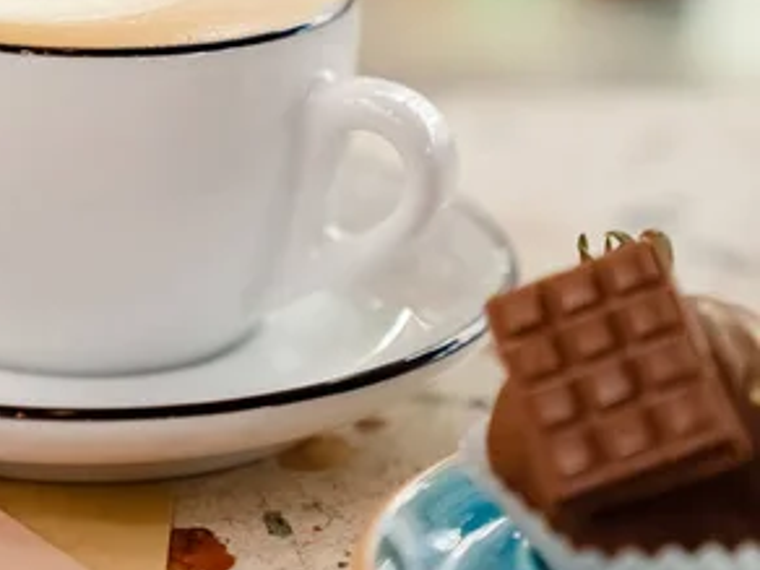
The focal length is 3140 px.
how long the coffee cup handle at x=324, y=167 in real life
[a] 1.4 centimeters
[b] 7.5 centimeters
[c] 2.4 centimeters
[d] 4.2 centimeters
d
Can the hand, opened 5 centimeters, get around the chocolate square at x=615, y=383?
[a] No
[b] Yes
b
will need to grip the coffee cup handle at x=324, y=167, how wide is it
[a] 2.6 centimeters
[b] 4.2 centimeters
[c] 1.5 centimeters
a
